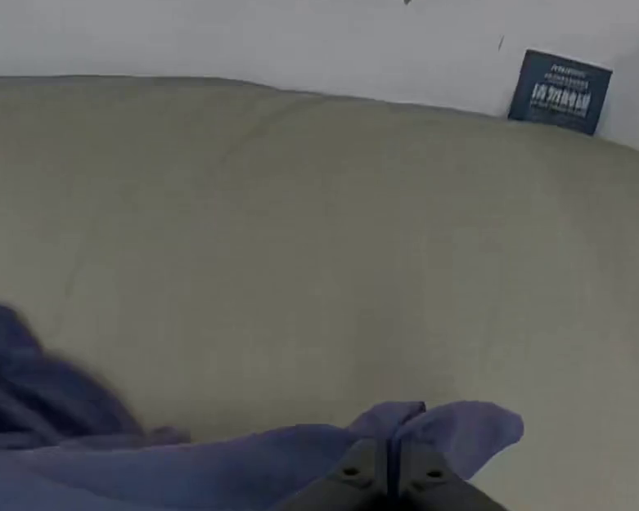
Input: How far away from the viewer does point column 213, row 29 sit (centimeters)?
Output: approximately 73.5 centimeters
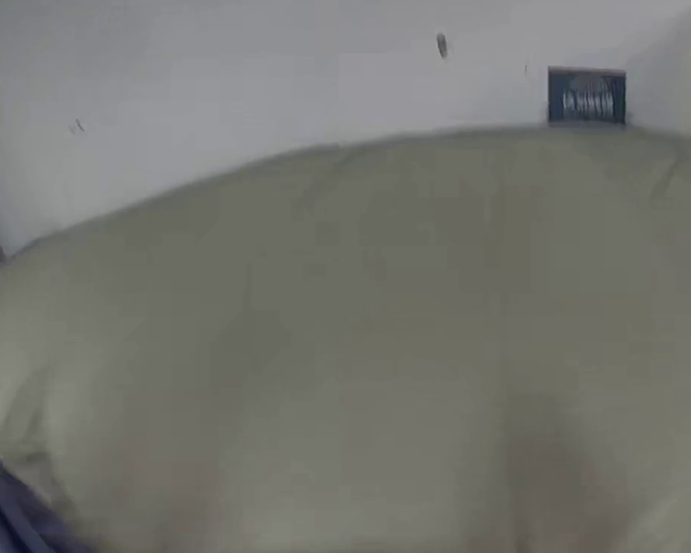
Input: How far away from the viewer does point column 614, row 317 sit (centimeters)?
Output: approximately 30.9 centimeters
